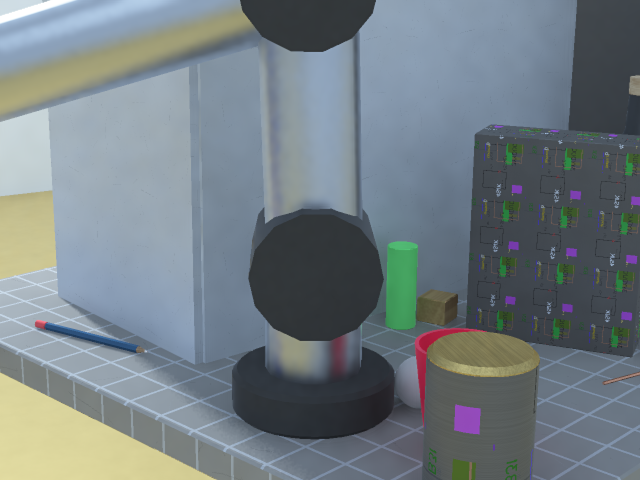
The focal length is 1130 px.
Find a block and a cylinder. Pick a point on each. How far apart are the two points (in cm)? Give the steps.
Block: pixel (437, 307), depth ≈ 111.0 cm
Cylinder: pixel (401, 285), depth ≈ 108.7 cm
Difference across the image ≈ 4.3 cm
Depth difference = 111.0 − 108.7 = 2.3 cm
Straight-line distance = √(difference across the image² + depth difference²) = √(4.3² + 2.3²) = 4.9 cm
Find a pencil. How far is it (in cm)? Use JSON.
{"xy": [89, 337], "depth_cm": 105.8}
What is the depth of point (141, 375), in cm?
98.2
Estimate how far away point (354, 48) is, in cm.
82.8
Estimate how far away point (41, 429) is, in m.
2.50
